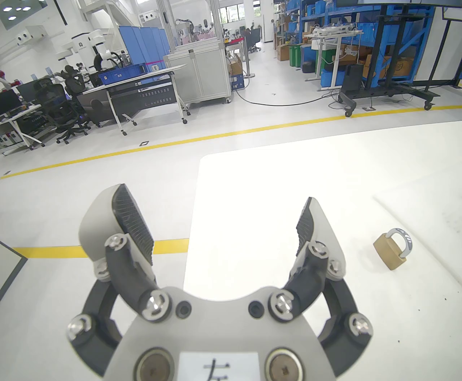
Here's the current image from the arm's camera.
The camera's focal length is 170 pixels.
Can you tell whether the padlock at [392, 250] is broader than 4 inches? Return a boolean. false
